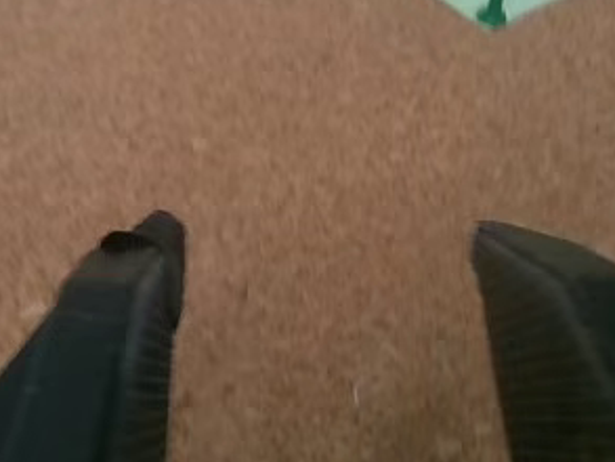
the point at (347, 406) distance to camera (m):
0.138
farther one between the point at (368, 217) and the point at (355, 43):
point at (355, 43)
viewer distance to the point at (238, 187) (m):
0.172
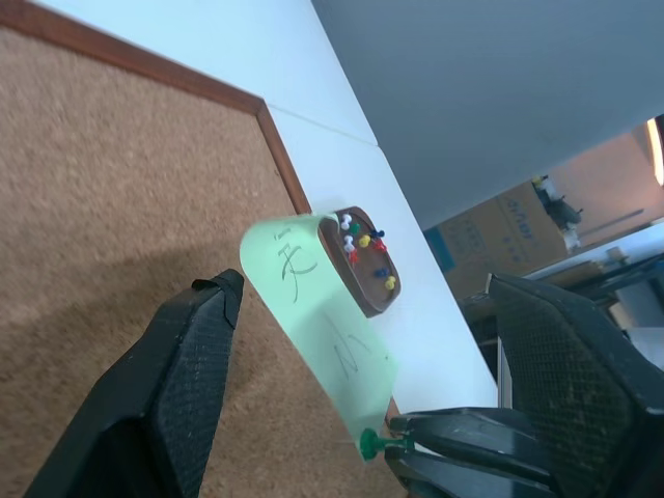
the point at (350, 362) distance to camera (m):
0.124
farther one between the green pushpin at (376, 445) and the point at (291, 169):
point at (291, 169)
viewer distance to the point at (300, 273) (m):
0.130
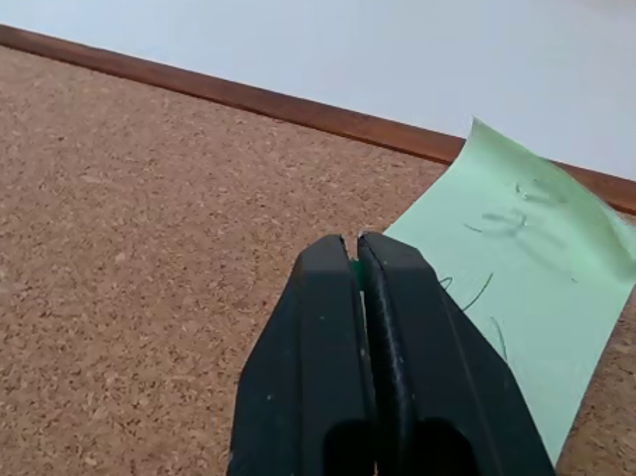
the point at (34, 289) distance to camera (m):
0.156
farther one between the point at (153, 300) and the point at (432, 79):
point at (432, 79)
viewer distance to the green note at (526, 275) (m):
0.142
